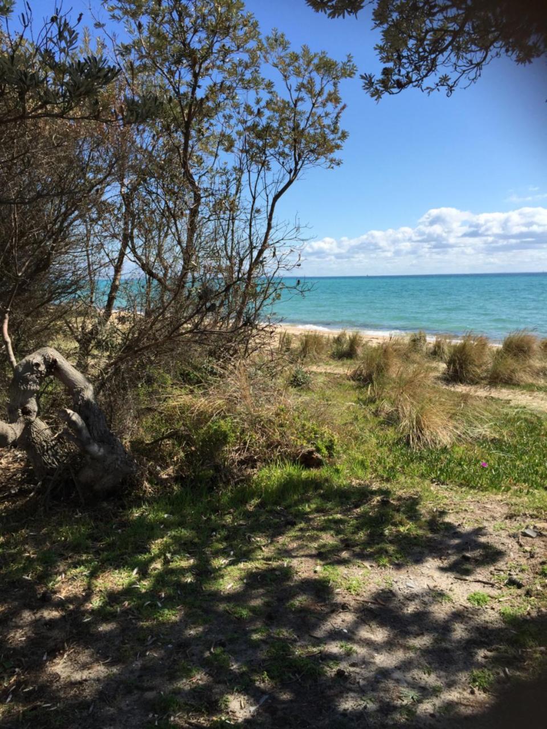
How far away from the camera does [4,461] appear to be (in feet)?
18.4

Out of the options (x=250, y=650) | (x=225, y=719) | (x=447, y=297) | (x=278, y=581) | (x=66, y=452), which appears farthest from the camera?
(x=447, y=297)

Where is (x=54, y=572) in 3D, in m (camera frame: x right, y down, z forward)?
(-1.54, 1.46, 3.74)

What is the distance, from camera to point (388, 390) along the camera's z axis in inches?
351

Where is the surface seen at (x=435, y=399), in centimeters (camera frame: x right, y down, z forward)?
(238, 52, 784)

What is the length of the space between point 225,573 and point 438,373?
346 inches

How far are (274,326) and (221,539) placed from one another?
361cm

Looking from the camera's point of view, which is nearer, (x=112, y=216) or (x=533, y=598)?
(x=533, y=598)

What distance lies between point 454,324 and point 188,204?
23.4m

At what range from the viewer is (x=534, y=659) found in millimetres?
2852

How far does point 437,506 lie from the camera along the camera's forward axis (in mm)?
4848

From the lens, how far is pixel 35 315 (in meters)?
5.78

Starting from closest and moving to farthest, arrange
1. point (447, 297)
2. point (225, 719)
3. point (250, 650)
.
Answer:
point (225, 719)
point (250, 650)
point (447, 297)

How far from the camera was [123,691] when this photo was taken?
2645 millimetres

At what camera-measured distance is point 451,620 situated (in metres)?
3.24

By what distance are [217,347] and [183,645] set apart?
410 centimetres

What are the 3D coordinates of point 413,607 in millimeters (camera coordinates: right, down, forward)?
(889, 1539, 3363)

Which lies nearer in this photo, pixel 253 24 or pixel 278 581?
pixel 278 581

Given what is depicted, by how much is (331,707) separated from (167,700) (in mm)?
796

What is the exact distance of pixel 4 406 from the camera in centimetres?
549

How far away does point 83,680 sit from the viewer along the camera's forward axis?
8.91 ft

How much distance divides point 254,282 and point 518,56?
213 inches
